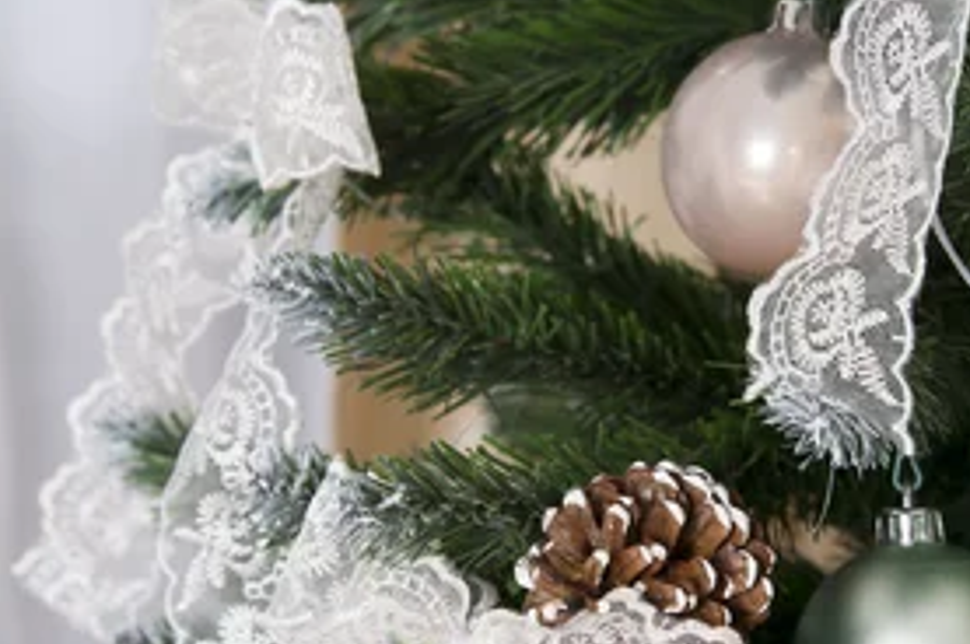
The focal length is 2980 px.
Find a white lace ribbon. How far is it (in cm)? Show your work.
Pixel: (180, 295)
Opposite edges: (124, 631), (278, 1)
Span in the image = √((278 - 124)² + (631 - 1)²) = 649 px
Real span ≈ 17.3 cm
Depth = focal length · real span / span in the image = 2980 · 17.3 / 649 = 79.4 cm
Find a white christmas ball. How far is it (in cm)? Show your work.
Pixel: (754, 145)
Opposite edges: (719, 264), (796, 1)
Span in the image = √((796 - 719)² + (264 - 1)²) = 274 px
Real span ≈ 6.6 cm
Depth = focal length · real span / span in the image = 2980 · 6.6 / 274 = 71.8 cm
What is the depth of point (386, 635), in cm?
70.5
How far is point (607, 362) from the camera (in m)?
0.752
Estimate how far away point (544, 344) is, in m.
0.738
